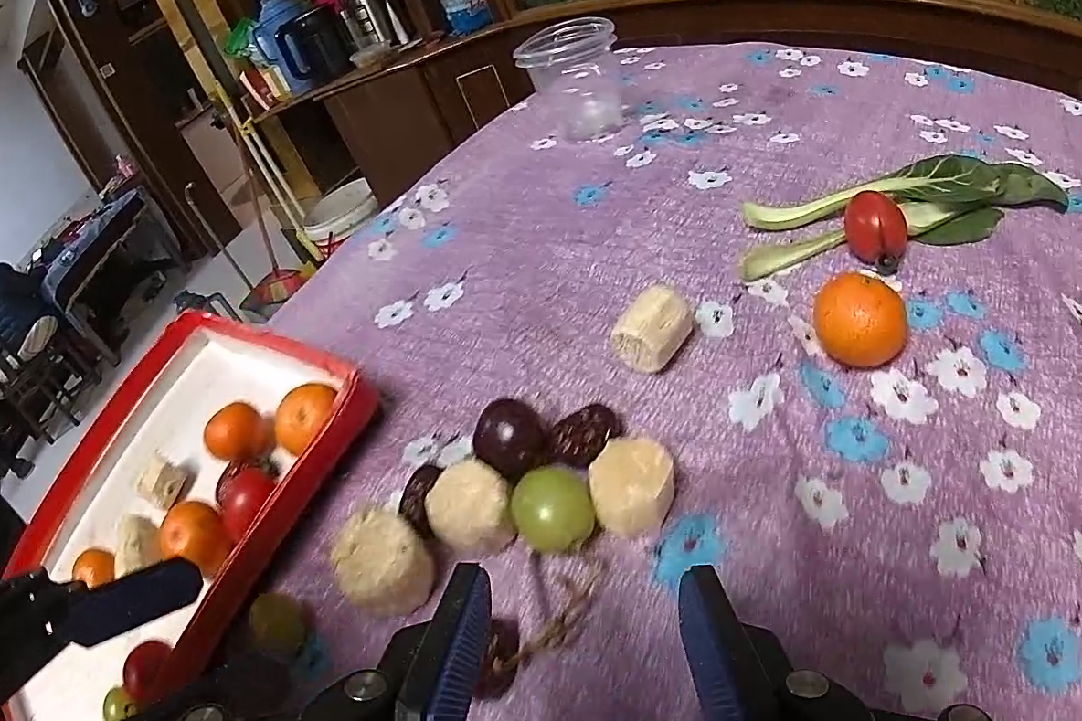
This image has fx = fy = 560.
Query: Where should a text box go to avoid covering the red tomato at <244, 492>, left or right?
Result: right
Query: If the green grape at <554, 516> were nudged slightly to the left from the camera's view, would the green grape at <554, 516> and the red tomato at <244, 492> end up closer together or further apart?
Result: closer together
